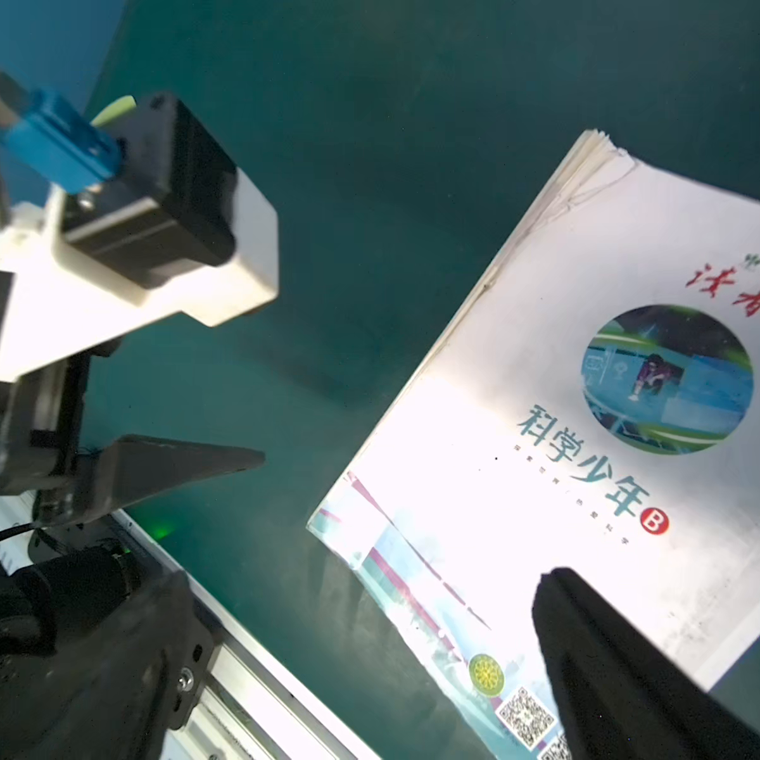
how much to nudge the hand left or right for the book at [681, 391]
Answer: right 0.153 meters
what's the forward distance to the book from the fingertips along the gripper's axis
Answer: 0.112 meters
